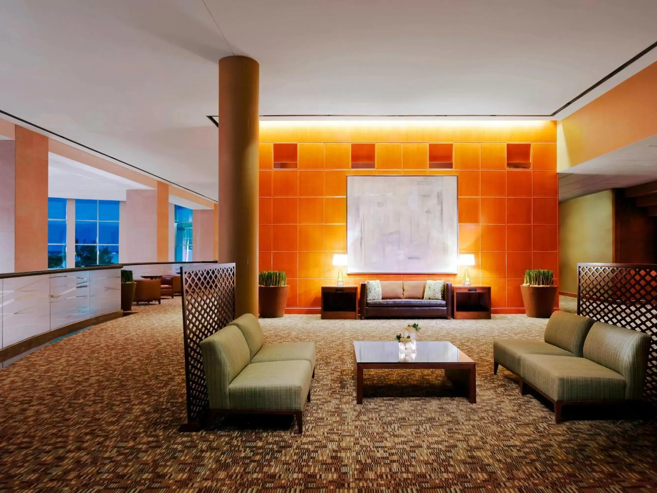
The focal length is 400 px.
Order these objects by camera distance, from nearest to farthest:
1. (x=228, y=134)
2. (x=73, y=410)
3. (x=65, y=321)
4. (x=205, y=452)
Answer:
(x=205, y=452) < (x=73, y=410) < (x=228, y=134) < (x=65, y=321)

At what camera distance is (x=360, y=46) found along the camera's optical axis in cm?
527

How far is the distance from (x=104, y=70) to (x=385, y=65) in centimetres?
406

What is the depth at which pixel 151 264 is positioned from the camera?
1510cm

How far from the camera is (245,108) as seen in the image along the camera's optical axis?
17.8ft

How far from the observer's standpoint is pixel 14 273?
5361 millimetres

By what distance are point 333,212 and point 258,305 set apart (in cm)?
258

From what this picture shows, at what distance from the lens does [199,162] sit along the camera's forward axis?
11.7m

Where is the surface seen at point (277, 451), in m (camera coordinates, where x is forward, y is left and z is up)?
(2.77, 0.34, -1.40)

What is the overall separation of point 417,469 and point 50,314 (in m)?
6.29

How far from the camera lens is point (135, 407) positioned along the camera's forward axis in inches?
140

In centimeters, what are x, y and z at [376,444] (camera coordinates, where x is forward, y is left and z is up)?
(287, -34, -141)

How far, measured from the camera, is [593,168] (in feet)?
27.5

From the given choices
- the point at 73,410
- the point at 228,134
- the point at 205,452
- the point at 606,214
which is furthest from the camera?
the point at 606,214

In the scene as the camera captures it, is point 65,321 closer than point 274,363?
No

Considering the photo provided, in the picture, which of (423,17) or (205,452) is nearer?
(205,452)

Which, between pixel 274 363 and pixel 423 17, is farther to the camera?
pixel 423 17

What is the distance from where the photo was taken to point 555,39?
5.06 meters

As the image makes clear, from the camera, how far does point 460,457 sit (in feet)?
8.76

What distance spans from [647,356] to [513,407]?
1.11 meters

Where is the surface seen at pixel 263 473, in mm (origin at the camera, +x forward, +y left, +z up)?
(2487, 397, -1394)

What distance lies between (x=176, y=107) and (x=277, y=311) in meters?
4.30

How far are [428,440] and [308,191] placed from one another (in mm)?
6462
